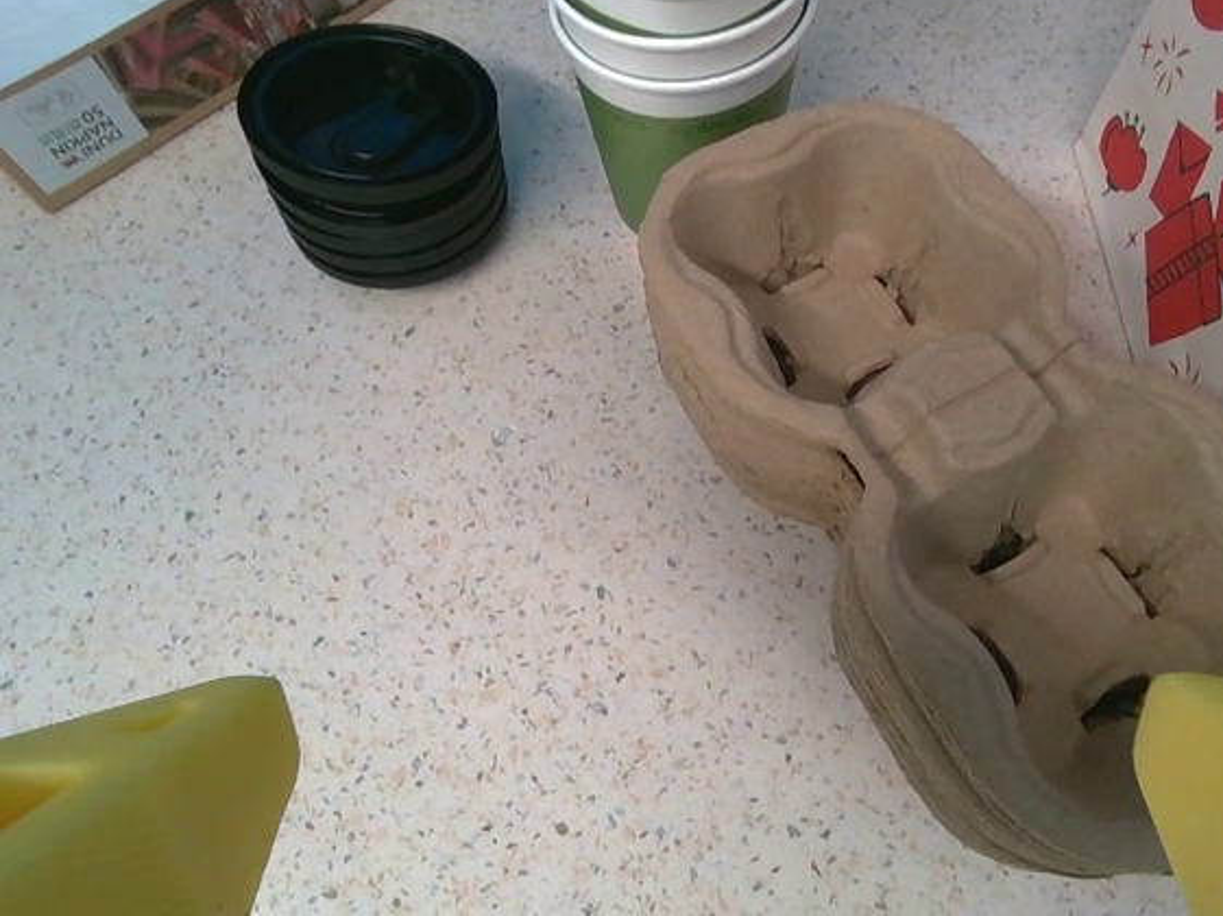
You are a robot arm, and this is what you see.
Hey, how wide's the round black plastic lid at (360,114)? 3.5 in
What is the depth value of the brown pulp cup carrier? 9.3 in
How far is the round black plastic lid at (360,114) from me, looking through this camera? 13.0 in
